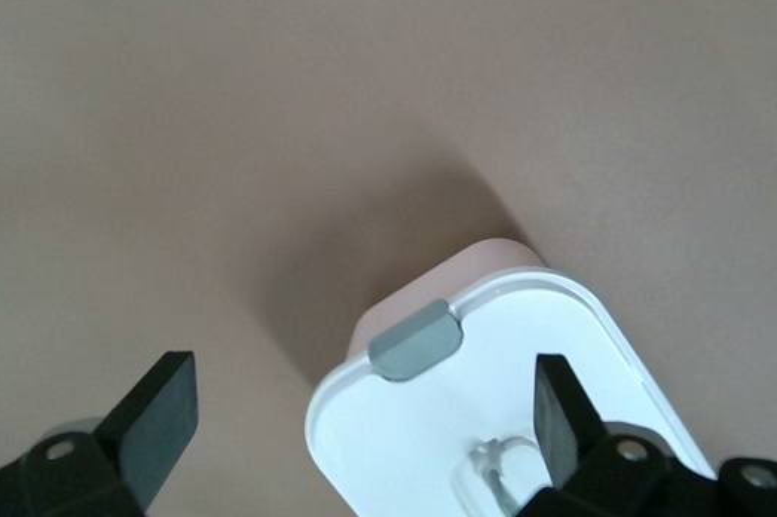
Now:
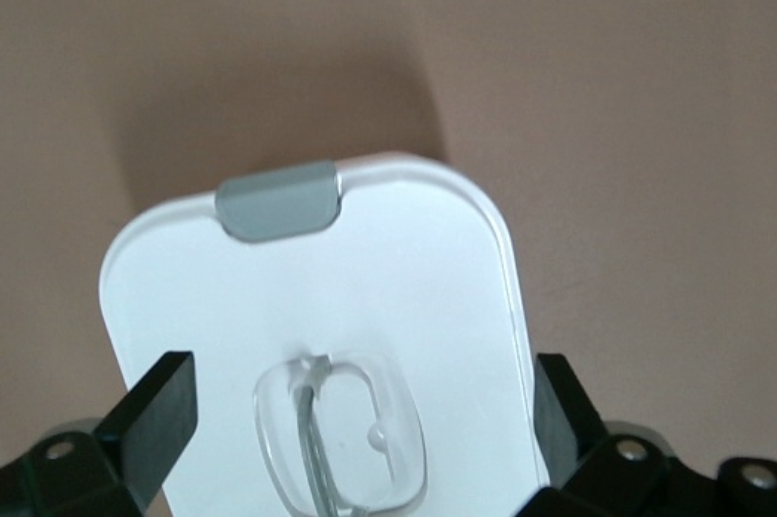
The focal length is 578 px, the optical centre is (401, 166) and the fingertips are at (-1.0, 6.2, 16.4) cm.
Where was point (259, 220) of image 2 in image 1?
[408, 363]
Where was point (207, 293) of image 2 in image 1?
[390, 427]
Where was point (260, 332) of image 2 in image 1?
[439, 439]
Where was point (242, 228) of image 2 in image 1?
[398, 372]
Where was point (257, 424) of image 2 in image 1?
[463, 506]
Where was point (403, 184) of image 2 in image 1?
[503, 297]
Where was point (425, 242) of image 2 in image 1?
[537, 331]
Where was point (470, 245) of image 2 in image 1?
[572, 321]
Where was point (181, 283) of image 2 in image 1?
[369, 427]
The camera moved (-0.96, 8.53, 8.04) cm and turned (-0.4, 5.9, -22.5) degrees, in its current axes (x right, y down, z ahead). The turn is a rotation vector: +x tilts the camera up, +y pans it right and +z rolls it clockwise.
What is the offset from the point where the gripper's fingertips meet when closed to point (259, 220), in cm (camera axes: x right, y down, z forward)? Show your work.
Same point in image 1: (408, 363)
Lens distortion: small
Corrected for the turn = (408, 363) rotated by (0.4, -5.9, 22.5) degrees = (274, 337)
Shift in y = 337 - 220 = 117 px
Pixels from centre = 337 - 166 = 171 px
Depth = (focal length * move down - pixels from centre * move ahead) / shift = (578 * 8.53 - 171 * 8.04) / 117 = (4930.34 - 1374.84) / 117 = 3555.5 / 117 = 30.4 cm
Right of the camera = (x - centre x) * depth / focal length = (259 - 401) * 30.4 / 578 = -7.5 cm
Down from the camera = (y - centre y) * depth / focal length = (220 - 166) * 30.4 / 578 = 2.8 cm
Offset = (right, down, depth) - fingertips = (-7.5, 2.8, 30.4) - (-1.0, 6.2, 16.4) = (-6.5, -3.4, 14.0) cm
Between the fingers? no
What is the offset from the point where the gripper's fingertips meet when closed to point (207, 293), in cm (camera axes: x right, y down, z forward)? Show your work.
Same point in image 1: (390, 427)
Lens distortion: small
Corrected for the turn = (390, 427) rotated by (0.4, -5.9, 22.5) degrees = (232, 390)
Shift in y = 390 - 293 = 97 px
Pixels from centre = 390 - 166 = 224 px
Depth = (focal length * move down - pixels from centre * move ahead) / shift = (578 * 8.53 - 224 * 8.04) / 97 = (4930.34 - 1800.96) / 97 = 3129.38 / 97 = 32.3 cm
Right of the camera = (x - centre x) * depth / focal length = (207 - 401) * 32.3 / 578 = -10.8 cm
Down from the camera = (y - centre y) * depth / focal length = (293 - 166) * 32.3 / 578 = 7.1 cm
Offset = (right, down, depth) - fingertips = (-10.8, 7.1, 32.3) - (-1.0, 6.2, 16.4) = (-9.8, 0.9, 15.9) cm
Between the fingers? no
